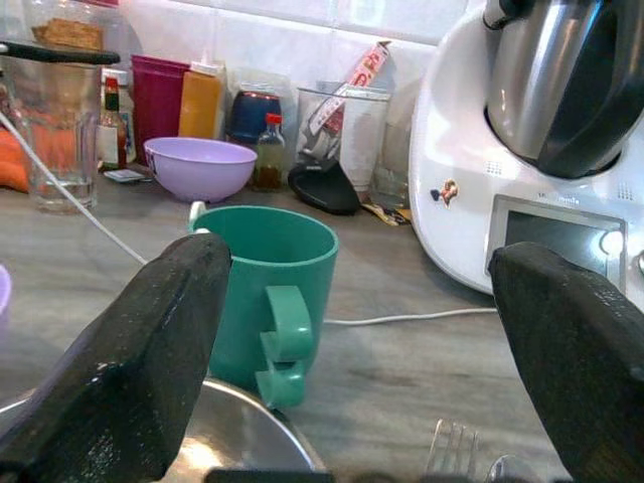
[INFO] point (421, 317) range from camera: 0.35 metres
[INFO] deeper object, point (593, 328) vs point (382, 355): Point (382, 355)
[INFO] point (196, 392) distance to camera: 0.08 metres
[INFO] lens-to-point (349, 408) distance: 0.24 metres
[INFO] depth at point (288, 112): 0.63 metres
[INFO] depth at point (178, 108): 0.61 metres
